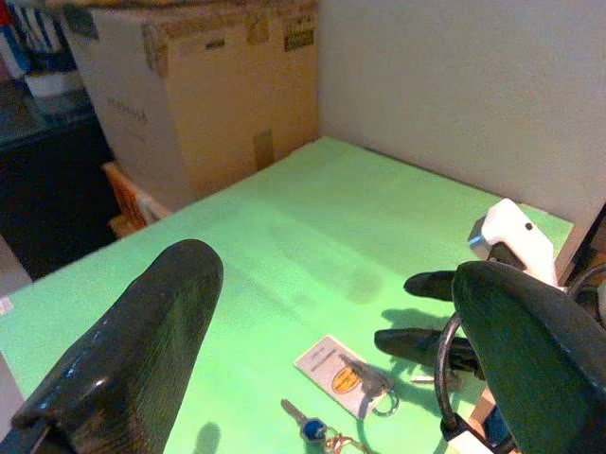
which is nearer, the blue-headed key at x=311, y=428 or the spot at x=153, y=309
=> the spot at x=153, y=309
which is nearer, the spot at x=490, y=231 or the spot at x=316, y=26
=> the spot at x=490, y=231
which is nearer, the spot at x=225, y=237 or the spot at x=565, y=339
=> the spot at x=565, y=339
how far is the spot at x=565, y=339 from the spot at x=40, y=117 in real life
=> 102.8 cm
What's the straight distance from the blue-headed key at x=311, y=428 over to the spot at x=153, y=309?
=> 29.2 cm
Estimate depth: the spot at x=40, y=117.
=> 82.6 cm
